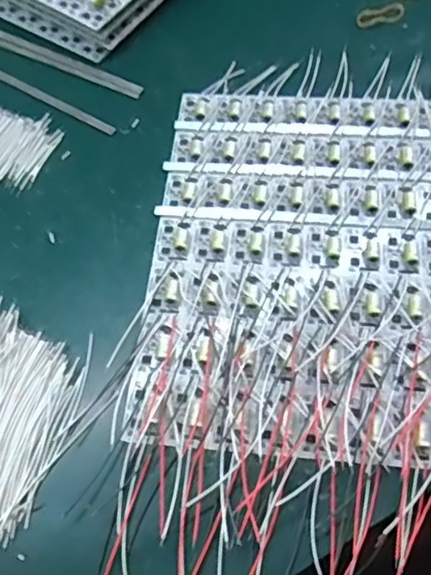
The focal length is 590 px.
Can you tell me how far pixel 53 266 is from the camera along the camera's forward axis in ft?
1.17

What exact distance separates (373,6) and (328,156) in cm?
15.3

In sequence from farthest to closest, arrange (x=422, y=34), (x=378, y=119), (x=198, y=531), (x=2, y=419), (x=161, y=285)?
1. (x=422, y=34)
2. (x=378, y=119)
3. (x=161, y=285)
4. (x=2, y=419)
5. (x=198, y=531)

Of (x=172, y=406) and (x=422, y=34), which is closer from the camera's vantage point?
(x=172, y=406)

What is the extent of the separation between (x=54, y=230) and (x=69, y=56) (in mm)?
159

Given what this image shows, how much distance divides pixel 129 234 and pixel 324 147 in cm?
13.9

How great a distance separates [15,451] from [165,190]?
7.02 inches

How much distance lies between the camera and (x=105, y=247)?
363 mm

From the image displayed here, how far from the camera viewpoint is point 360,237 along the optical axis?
34.9cm

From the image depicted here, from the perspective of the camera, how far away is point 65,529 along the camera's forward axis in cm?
28.7

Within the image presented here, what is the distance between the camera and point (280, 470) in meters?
0.29

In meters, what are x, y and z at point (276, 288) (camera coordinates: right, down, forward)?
(0.035, 0.001, 0.337)

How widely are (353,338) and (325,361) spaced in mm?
24

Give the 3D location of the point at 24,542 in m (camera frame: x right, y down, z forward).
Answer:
(-0.091, 0.122, 0.285)

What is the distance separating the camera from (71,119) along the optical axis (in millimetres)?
415

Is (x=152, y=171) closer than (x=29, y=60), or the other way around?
(x=152, y=171)

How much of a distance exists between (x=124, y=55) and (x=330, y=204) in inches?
8.01

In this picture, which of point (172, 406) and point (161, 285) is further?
point (161, 285)

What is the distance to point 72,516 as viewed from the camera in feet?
0.95

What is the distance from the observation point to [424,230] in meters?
0.35

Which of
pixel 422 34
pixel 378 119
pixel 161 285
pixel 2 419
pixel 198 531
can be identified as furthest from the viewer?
pixel 422 34

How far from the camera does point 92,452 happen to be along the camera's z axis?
0.997ft

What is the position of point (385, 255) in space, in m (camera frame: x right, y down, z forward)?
(0.100, -0.018, 0.342)
